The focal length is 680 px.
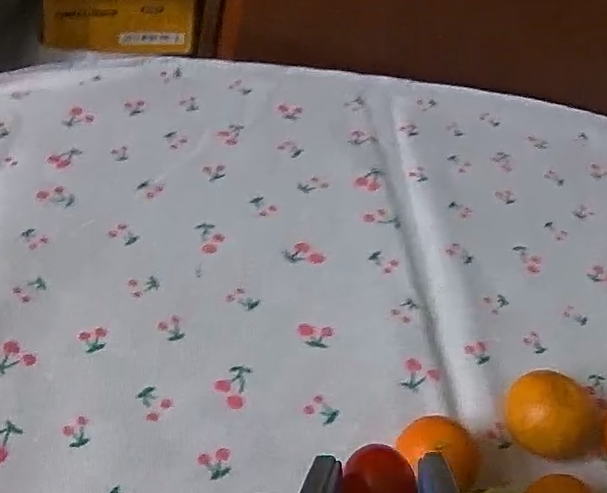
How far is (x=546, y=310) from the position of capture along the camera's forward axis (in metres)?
0.302

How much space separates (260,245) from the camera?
0.302 metres

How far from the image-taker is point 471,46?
414 mm

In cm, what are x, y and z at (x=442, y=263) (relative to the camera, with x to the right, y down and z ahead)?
(6.4, 0.8, 31.0)

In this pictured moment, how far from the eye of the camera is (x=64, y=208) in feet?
0.975

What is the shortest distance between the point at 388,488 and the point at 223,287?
0.503ft

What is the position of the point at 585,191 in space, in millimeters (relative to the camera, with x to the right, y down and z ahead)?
(167, -35, 380)

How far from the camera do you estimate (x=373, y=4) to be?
0.394m

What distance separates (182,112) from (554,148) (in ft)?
0.749

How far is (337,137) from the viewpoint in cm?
37.0

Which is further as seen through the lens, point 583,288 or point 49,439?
point 583,288

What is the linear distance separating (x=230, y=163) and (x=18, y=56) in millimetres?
317

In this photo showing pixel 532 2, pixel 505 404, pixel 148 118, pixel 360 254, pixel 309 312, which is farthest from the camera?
pixel 532 2

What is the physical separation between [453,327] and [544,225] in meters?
0.102

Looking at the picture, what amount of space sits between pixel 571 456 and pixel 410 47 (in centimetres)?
27.5

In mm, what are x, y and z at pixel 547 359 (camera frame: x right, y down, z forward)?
(106, 49, 280)

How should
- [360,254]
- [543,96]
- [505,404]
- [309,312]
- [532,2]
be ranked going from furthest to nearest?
[543,96]
[532,2]
[360,254]
[309,312]
[505,404]

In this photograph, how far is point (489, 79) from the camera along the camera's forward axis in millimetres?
431

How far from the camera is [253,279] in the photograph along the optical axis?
0.287 m

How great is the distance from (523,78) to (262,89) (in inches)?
6.96

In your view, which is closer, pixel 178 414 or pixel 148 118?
pixel 178 414

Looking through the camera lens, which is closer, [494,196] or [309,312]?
[309,312]

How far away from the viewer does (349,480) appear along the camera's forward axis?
0.142m
